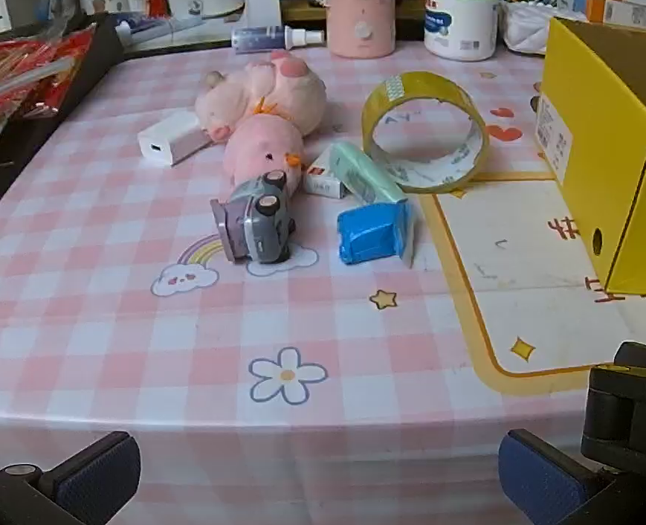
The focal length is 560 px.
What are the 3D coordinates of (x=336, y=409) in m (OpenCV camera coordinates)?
(0.007, 0.072, 0.267)

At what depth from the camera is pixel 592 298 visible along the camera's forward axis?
31.9 cm

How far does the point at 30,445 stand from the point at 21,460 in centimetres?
2.0

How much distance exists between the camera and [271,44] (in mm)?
685

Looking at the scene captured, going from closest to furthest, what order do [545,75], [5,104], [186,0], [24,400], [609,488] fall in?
1. [609,488]
2. [24,400]
3. [545,75]
4. [5,104]
5. [186,0]

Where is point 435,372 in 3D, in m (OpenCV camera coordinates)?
(0.058, 0.057, 0.282)

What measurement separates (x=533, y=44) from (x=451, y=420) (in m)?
0.579

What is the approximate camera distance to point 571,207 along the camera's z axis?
1.268 feet

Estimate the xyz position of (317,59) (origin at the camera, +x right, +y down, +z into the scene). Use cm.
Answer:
(-0.6, -25.2, 66.1)

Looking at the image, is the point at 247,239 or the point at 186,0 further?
the point at 186,0

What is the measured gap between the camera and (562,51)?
0.392m

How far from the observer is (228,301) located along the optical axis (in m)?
0.330

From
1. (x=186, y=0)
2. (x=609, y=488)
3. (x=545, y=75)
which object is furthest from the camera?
(x=186, y=0)

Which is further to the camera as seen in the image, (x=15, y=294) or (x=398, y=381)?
(x=15, y=294)

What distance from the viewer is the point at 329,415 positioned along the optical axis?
264 millimetres

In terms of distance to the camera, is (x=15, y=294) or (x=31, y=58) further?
(x=31, y=58)

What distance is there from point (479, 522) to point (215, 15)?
2.740ft

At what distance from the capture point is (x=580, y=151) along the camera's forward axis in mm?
364

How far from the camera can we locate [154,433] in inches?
10.35

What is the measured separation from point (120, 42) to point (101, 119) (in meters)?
0.257

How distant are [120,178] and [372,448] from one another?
32.1 cm

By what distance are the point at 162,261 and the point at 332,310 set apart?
0.124 meters

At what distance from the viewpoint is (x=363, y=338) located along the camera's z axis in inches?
11.90
